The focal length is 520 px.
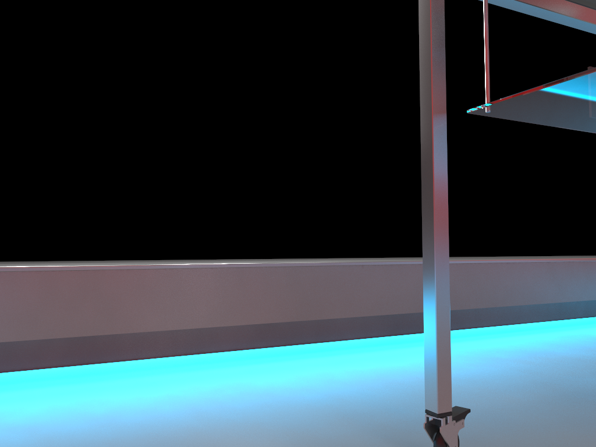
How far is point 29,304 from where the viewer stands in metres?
1.07

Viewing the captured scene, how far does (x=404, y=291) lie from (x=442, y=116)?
90cm

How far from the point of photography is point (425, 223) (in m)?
0.68

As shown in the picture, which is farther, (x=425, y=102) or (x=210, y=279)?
(x=210, y=279)

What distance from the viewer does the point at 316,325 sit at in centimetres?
160

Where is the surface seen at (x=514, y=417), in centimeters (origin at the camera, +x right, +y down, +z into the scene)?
(37, 33, 88)

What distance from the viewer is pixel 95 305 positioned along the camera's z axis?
1132mm

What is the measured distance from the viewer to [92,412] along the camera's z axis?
0.91 m

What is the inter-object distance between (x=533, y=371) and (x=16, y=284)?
3.81ft

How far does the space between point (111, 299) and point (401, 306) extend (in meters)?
0.80

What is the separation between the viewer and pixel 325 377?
3.80 feet

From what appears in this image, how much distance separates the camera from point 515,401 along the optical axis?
97 cm

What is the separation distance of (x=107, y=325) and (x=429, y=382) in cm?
75

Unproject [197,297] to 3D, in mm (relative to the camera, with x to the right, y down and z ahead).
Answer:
(-240, 176, 1234)

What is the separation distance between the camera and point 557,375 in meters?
1.17

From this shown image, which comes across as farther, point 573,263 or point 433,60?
point 573,263

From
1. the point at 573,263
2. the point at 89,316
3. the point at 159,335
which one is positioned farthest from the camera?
the point at 573,263

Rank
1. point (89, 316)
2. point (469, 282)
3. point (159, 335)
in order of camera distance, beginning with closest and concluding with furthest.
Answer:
1. point (89, 316)
2. point (159, 335)
3. point (469, 282)

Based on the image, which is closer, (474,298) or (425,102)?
(425,102)

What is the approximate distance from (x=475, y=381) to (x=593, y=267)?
1.07 m

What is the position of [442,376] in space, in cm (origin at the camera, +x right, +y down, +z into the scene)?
(19, 20, 66)

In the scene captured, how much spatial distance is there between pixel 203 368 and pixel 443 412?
0.73 metres

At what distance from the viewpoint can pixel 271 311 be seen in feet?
4.32
